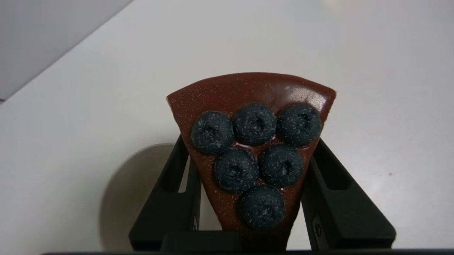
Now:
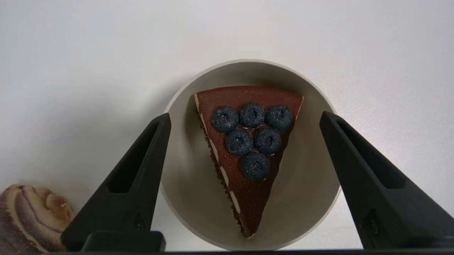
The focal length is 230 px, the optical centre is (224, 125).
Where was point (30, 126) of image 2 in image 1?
[20, 215]
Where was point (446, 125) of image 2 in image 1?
[349, 152]
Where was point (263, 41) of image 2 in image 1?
hidden
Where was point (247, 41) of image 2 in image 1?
hidden
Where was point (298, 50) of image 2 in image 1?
hidden
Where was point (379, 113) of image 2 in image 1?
hidden
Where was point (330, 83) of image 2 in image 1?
hidden
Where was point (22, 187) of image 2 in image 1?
out of view
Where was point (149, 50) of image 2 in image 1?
[109, 136]
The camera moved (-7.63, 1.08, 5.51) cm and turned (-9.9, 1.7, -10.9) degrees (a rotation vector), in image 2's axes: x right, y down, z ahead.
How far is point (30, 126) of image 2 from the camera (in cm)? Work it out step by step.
Match in image 1: (20, 215)
Lens distortion: small
Without the rotation = (20, 215) rotated by (9.9, -1.7, 10.9) degrees = (6, 134)
Shift in x = 6 - 30 = -24 px
Pixels from centre = 6 - 224 = -218 px
Depth = (focal length * move right - pixels from centre * move ahead) / shift = (230 * (-7.63) - (-218) * 5.51) / (-24) = (-1754.9 - (-1201.18)) / (-24) = -553.72 / (-24) = 23.1 cm
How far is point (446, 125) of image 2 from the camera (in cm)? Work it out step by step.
Match in image 1: (349, 152)
Lens distortion: small
Without the rotation = (349, 152) rotated by (9.9, -1.7, 10.9) degrees = (335, 134)
Shift in x = 335 - 446 = -111 px
Pixels from centre = 335 - 224 = 111 px
Depth = (focal length * move right - pixels from centre * move ahead) / shift = (230 * (-7.63) - 111 * 5.51) / (-111) = (-1754.9 - 611.61) / (-111) = -2366.51 / (-111) = 21.3 cm
